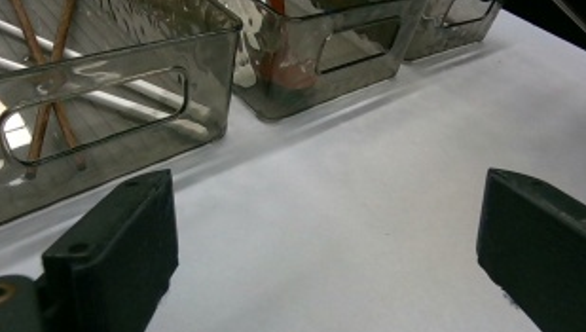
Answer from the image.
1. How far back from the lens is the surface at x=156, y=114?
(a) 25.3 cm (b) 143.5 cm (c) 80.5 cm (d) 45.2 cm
a
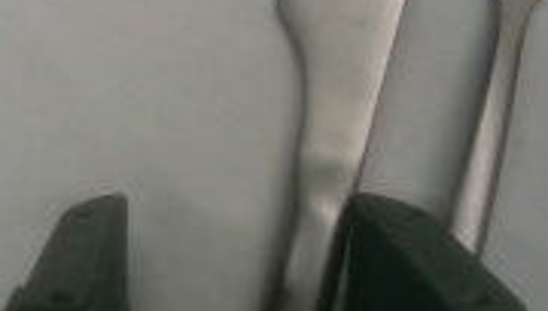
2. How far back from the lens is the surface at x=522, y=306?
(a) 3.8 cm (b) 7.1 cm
b
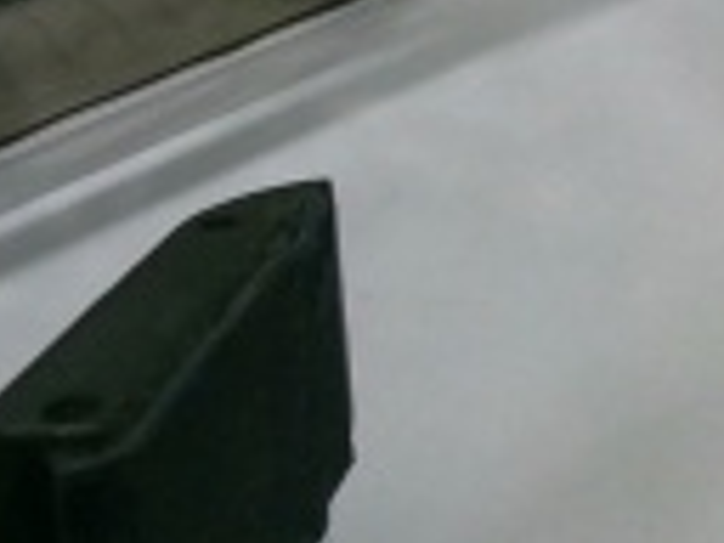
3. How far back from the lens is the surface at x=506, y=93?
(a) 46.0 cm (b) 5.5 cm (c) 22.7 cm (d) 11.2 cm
c
